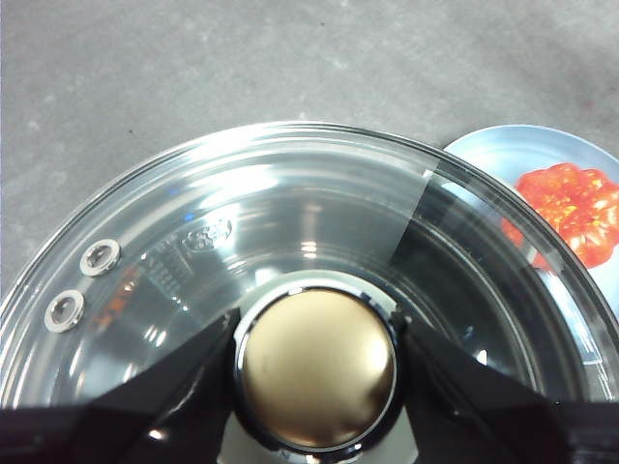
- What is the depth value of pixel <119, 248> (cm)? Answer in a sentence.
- The camera sees pixel <119, 248> at a depth of 18.1 cm.
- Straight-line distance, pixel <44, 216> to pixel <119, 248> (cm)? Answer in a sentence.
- The distance of pixel <44, 216> from pixel <119, 248> is about 22.8 cm.
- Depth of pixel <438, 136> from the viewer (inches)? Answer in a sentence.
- From where the picture was taken, pixel <438, 136> is about 15.8 in away.
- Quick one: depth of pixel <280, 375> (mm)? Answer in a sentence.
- The camera sees pixel <280, 375> at a depth of 104 mm.
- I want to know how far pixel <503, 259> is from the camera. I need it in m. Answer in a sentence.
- Pixel <503, 259> lies at roughly 0.181 m from the camera.
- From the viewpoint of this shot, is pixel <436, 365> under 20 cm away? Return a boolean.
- True
